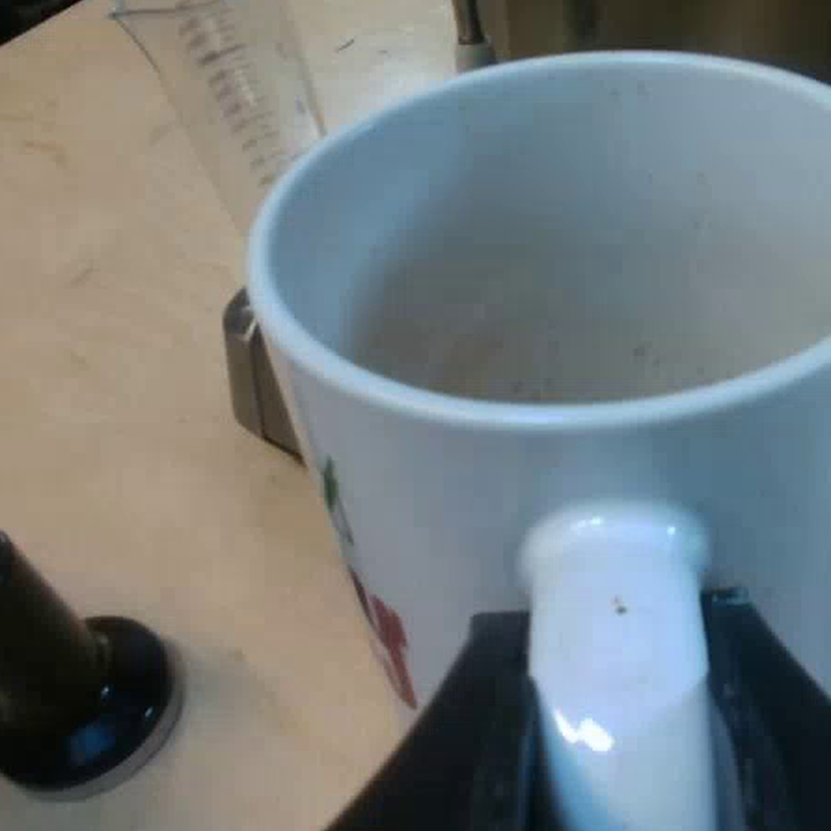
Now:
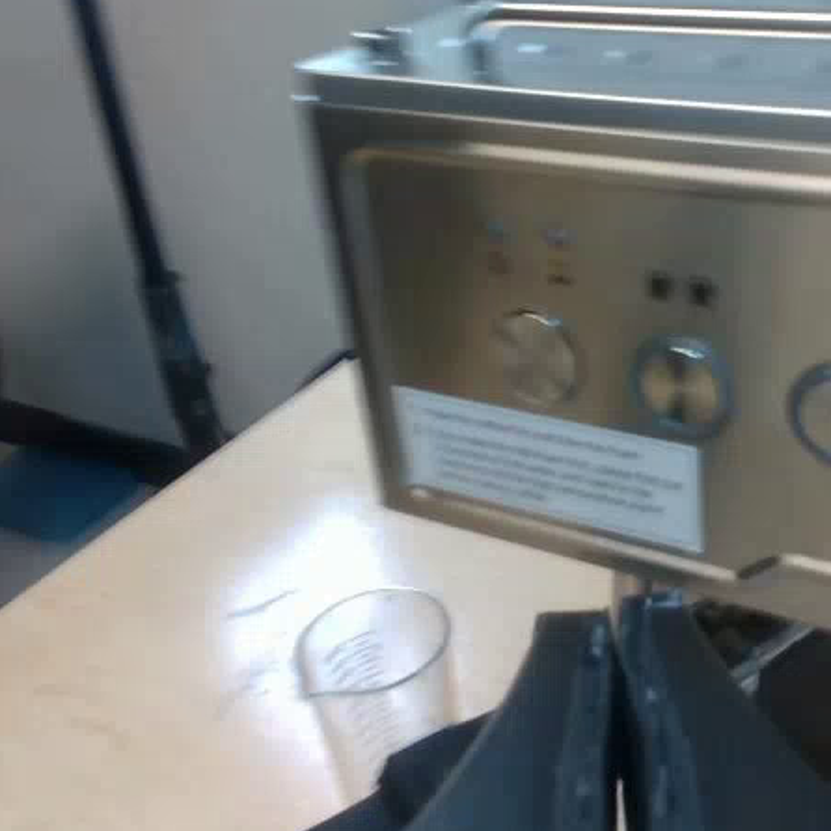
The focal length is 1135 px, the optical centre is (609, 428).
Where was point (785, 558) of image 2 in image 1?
out of view
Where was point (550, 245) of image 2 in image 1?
out of view
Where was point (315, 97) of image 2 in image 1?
out of view
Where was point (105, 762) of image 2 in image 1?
[48, 172]
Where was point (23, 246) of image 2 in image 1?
out of view
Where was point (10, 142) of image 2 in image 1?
out of view
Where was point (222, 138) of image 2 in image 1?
out of view
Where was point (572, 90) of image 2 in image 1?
out of view
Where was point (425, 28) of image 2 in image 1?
out of view
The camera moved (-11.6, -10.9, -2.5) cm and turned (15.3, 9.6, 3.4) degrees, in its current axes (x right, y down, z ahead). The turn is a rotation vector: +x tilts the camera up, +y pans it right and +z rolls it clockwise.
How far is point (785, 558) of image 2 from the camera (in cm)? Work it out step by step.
In image 1: out of view, so can't triangulate
Estimated depth: about 21.4 cm
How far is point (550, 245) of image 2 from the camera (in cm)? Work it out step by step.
In image 1: out of view, so can't triangulate
Estimated depth: about 20.4 cm
